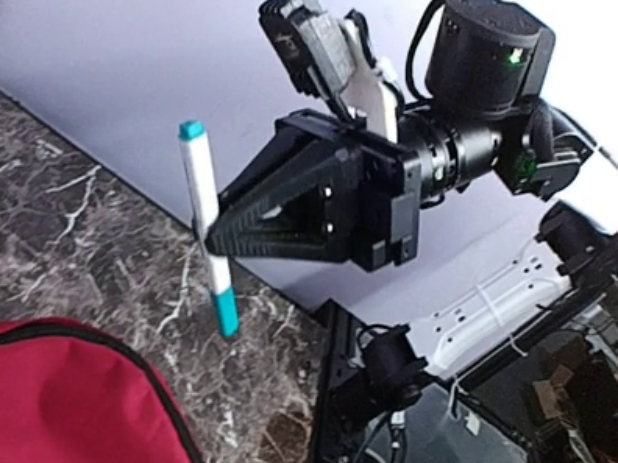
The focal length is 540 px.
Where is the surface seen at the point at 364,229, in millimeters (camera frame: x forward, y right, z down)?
(284, 29, -1)

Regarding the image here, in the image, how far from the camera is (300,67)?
261 mm

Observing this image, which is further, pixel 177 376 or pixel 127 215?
pixel 127 215

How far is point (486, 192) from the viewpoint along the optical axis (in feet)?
2.532

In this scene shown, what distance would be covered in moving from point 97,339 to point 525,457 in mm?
915

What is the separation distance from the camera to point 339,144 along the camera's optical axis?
0.879 ft

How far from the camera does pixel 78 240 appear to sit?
0.579 metres

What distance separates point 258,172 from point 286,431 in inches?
16.24

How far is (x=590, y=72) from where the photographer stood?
65.3 centimetres

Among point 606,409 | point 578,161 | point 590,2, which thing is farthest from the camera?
point 606,409

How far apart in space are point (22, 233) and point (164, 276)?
0.184 meters

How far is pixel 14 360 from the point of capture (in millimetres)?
368

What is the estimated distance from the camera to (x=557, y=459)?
9.839ft

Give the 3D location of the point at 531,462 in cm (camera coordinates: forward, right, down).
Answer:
(97.2, 47.1, 46.2)

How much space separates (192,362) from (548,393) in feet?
11.211

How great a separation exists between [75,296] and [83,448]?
200mm

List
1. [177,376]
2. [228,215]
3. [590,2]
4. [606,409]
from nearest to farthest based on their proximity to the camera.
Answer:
1. [228,215]
2. [177,376]
3. [590,2]
4. [606,409]

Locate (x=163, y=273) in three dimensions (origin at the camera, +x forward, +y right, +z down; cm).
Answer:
(63.9, -17.9, 5.1)

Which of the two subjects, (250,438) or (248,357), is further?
(248,357)

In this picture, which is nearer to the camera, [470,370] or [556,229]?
[556,229]

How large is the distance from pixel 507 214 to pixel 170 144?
0.516m

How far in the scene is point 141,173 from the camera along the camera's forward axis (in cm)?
78.5

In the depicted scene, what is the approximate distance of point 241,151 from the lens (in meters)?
0.760
